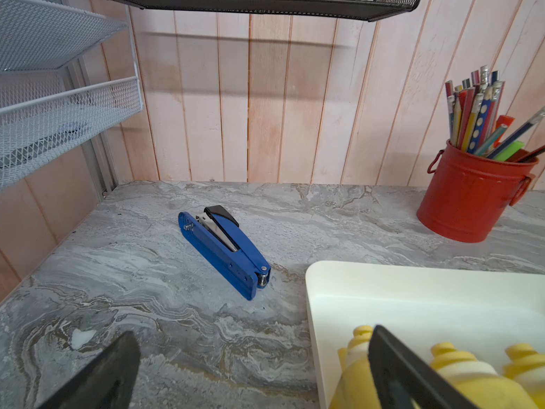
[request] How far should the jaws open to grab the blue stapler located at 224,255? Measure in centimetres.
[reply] That'd be about 5.3 cm.
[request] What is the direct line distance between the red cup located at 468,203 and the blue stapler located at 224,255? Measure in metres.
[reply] My estimate is 0.330 m.
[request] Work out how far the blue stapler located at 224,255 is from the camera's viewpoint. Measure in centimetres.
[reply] Estimated at 26.3 cm.
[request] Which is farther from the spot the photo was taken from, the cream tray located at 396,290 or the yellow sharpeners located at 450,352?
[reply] My answer is the cream tray.
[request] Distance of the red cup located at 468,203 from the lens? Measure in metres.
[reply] Estimated at 0.315 m.
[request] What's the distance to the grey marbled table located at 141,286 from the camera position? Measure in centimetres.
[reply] Depth: 26.3 cm.
